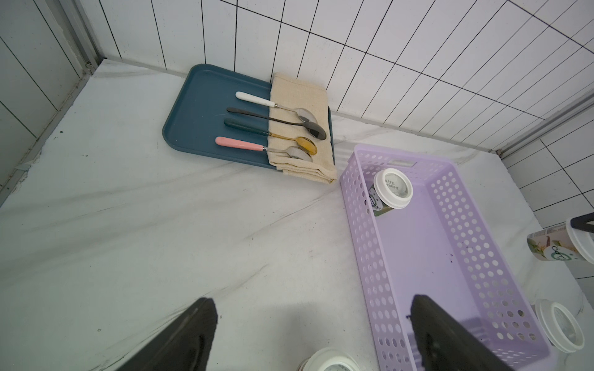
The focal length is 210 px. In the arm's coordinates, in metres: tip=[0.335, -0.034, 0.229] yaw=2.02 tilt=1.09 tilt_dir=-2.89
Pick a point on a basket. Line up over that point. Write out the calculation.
Basket: at (425, 249)
Spot straight below the gripper: (247, 322)
Error right in the picture: about 0.331 m
Error up in the picture: about 0.121 m
Picture right, in the arm's axes = (cos(yaw), sin(yaw)) = (cos(2.02), sin(2.02)) = (-0.434, 0.901)
Picture up, in the arm's axes = (-sin(yaw), cos(yaw)) = (-0.901, -0.434)
Move = error right * picture right + error up * picture up = 0.331 * (-0.434, 0.901) + 0.121 * (-0.901, -0.434) = (-0.253, 0.246) m
Goal = tip + move = (0.335, -0.034) + (-0.253, 0.246) = (0.082, 0.212) m
Distance to move = sqrt((-0.253)^2 + 0.246^2) = 0.353 m
Lined up before moving (within 0.02 m)? 0.353 >= 0.02, so no
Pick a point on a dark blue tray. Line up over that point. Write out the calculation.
Dark blue tray: at (192, 126)
Spot straight below the gripper: (247, 322)
Error right in the picture: about -0.139 m
Error up in the picture: about 0.279 m
Picture right, in the arm's axes = (cos(yaw), sin(yaw)) = (cos(2.02), sin(2.02)) = (-0.434, 0.901)
Picture up, in the arm's axes = (-sin(yaw), cos(yaw)) = (-0.901, -0.434)
Move = error right * picture right + error up * picture up = -0.139 * (-0.434, 0.901) + 0.279 * (-0.901, -0.434) = (-0.191, -0.246) m
Goal = tip + move = (0.335, -0.034) + (-0.191, -0.246) = (0.144, -0.280) m
Distance to move = sqrt((-0.191)^2 + (-0.246)^2) = 0.311 m
Lined up before moving (within 0.02 m)? 0.311 >= 0.02, so no
